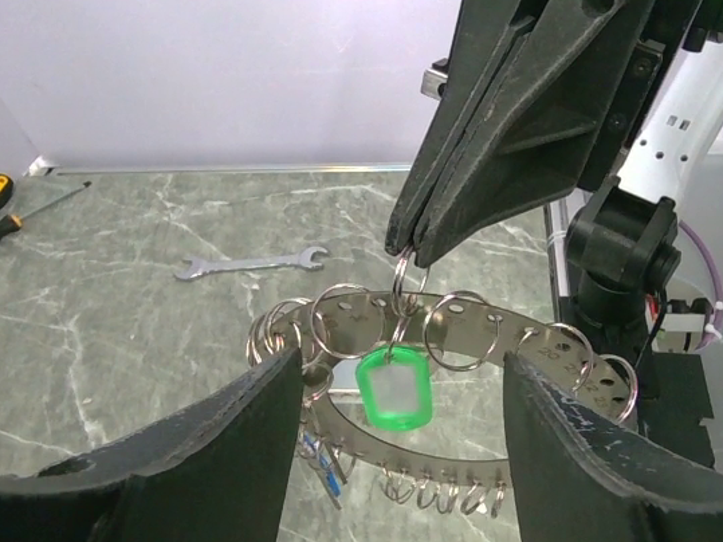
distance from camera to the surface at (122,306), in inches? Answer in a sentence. The surface at (122,306) has a depth from the camera of 26 in.
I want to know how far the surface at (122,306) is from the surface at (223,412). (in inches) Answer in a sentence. The distance separating the surface at (122,306) and the surface at (223,412) is roughly 24 in.
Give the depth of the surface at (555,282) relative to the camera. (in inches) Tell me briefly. The depth at the surface at (555,282) is 23 in.
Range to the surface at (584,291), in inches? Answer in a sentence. Measured from the camera, the surface at (584,291) is 20 in away.
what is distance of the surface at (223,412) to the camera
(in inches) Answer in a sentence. The distance between the lens and the surface at (223,412) is 4 in.
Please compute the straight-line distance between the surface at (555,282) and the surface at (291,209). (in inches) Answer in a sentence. The Euclidean distance from the surface at (555,282) to the surface at (291,209) measures 13 in.
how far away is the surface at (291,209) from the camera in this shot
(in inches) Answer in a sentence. In camera coordinates, the surface at (291,209) has a depth of 29 in.
